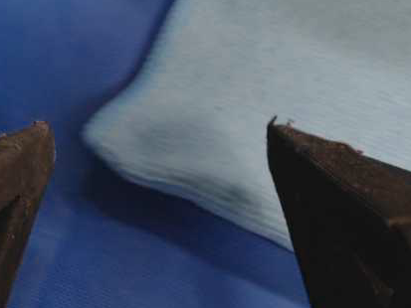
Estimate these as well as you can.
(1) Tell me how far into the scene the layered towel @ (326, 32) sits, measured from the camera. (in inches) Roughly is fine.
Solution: ~8 in
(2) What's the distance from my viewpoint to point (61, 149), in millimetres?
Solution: ~197 mm
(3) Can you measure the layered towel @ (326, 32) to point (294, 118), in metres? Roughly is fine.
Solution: ~0.03 m
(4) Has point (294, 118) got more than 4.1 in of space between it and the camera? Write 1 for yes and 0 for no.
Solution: 1
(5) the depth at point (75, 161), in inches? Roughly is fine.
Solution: ~8 in
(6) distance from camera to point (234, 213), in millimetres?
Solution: ~194 mm
